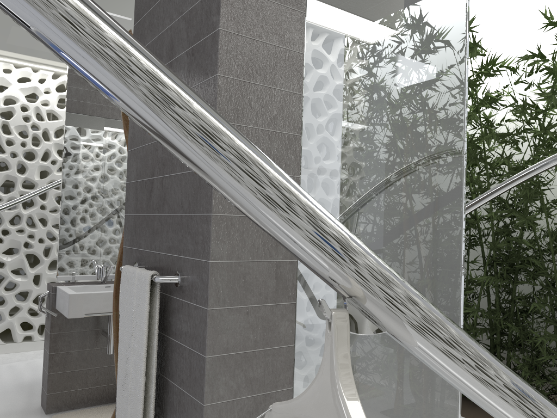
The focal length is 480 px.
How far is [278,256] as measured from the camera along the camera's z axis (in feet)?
4.90

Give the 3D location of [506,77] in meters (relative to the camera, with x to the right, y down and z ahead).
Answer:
(2.38, -1.37, 5.02)

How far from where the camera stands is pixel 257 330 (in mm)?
1445

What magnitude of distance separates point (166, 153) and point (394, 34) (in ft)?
3.13

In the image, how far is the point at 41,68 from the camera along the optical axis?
5340mm

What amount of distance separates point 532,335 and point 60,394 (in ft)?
12.4

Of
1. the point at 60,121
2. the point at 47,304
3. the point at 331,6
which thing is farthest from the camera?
the point at 60,121

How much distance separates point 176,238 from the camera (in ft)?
5.12

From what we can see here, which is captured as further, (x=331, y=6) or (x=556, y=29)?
(x=556, y=29)

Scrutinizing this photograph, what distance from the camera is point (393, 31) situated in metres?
1.81

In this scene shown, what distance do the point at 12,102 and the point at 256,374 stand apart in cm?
548

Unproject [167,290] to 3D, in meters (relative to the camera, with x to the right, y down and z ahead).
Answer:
(-0.37, 0.27, 1.60)

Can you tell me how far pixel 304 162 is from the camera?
1.56 m

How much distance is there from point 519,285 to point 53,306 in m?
4.22

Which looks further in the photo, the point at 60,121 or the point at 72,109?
the point at 60,121

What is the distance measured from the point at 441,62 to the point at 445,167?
43 cm

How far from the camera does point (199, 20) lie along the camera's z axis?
1.50m

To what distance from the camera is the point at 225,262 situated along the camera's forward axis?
4.55 feet

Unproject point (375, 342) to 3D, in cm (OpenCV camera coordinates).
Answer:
(35, 48, 173)

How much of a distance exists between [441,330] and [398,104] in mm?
1418

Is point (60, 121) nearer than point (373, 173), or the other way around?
point (373, 173)

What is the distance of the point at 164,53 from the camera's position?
173cm

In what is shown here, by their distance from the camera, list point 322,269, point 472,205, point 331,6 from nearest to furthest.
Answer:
point 322,269 < point 331,6 < point 472,205
